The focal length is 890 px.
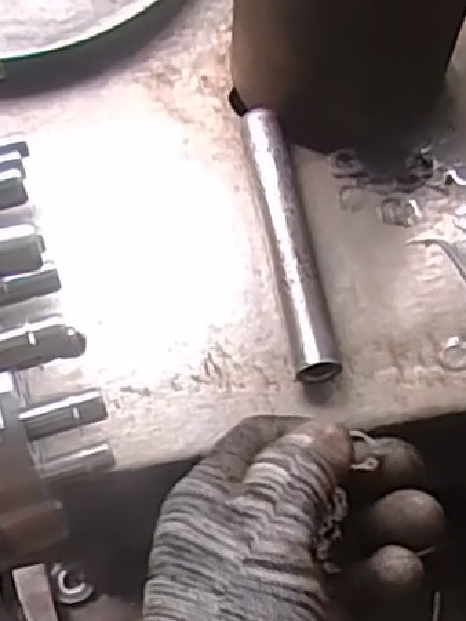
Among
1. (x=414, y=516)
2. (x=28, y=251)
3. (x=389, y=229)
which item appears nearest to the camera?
(x=28, y=251)

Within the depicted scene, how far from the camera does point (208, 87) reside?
479mm

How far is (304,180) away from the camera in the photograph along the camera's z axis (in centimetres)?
44.8

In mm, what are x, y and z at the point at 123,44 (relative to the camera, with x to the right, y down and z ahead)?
(-59, -143, 497)

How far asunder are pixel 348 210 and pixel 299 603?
228 mm

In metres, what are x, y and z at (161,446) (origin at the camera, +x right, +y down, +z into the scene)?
(-0.031, 0.059, 0.383)

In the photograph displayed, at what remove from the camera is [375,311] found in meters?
0.421

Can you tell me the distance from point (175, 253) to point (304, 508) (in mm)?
189

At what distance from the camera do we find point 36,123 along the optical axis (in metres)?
0.463

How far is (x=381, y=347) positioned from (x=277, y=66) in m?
0.142

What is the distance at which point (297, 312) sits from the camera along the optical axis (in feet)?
1.312

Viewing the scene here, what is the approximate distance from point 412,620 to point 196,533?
0.537 metres

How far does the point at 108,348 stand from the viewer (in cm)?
40.7

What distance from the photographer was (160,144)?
0.463 meters

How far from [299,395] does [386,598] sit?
0.382 feet

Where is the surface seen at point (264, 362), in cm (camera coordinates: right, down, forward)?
(1.4, 2.4, 40.6)

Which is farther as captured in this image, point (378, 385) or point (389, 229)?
point (389, 229)

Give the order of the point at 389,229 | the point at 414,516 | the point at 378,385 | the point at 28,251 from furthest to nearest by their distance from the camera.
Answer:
the point at 389,229 > the point at 378,385 > the point at 414,516 > the point at 28,251

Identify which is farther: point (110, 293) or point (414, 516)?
point (110, 293)

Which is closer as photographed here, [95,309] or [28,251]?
[28,251]

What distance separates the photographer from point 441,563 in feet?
2.574

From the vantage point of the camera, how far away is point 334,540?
33.1cm
